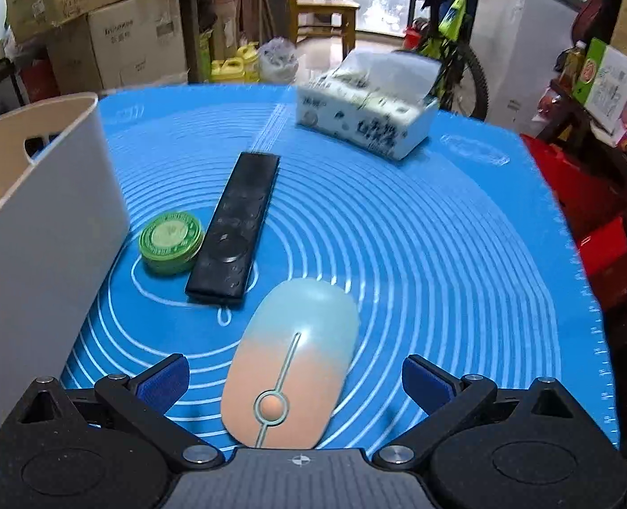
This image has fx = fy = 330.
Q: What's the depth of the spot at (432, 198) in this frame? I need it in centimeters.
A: It's roughly 28.9 centimeters from the lens.
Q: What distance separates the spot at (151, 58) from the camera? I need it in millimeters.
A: About 830 millimeters from the camera.
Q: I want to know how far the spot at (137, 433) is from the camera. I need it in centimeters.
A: About 5.9 centimeters from the camera.
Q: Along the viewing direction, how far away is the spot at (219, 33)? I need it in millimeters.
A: 1198 millimeters from the camera.
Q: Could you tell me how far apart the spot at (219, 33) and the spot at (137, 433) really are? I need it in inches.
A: Looks like 62.1 inches.
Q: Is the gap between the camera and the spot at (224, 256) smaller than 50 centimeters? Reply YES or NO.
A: YES.
